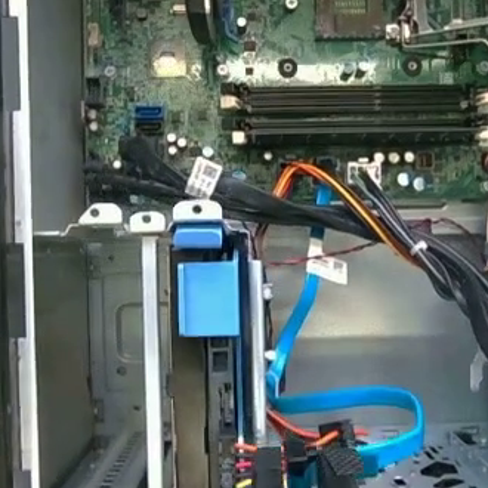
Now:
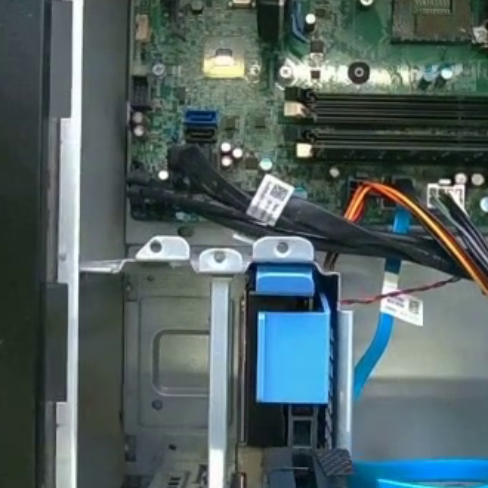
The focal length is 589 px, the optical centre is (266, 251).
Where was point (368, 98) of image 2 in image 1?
[296, 90]
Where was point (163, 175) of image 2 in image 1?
[117, 164]
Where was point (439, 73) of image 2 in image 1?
[358, 65]
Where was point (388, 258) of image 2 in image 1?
[312, 226]
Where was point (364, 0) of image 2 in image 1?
[289, 4]
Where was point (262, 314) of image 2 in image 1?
[181, 264]
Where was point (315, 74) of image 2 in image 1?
[249, 71]
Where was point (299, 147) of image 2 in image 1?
[234, 134]
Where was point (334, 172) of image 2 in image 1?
[268, 156]
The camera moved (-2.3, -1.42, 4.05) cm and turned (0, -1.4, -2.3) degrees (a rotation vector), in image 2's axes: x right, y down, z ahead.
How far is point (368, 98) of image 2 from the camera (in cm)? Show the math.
Same point in image 1: (296, 90)
Lens distortion: small
Corrected for the turn = (296, 90) rotated by (0, 1.4, 2.3) degrees = (317, 91)
Disparity in x = 317 - 368 = -51 px
Pixels from centre = 317 - 266 = 51 px
Depth = (focal length * move right - pixels from centre * move ahead) / disparity = (589 * (-2.3) - 51 * 4.05) / (-51) = (-1354.7 - 206.55) / (-51) = -1561.25 / (-51) = 30.6 cm
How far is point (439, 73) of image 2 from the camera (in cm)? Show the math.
Same point in image 1: (358, 65)
Lens distortion: small
Corrected for the turn = (358, 65) rotated by (0, 1.4, 2.3) degrees = (380, 68)
Disparity in x = 380 - 439 = -59 px
Pixels from centre = 380 - 266 = 114 px
Depth = (focal length * move right - pixels from centre * move ahead) / disparity = (589 * (-2.3) - 114 * 4.05) / (-59) = (-1354.7 - 461.7) / (-59) = -1816.4 / (-59) = 30.8 cm
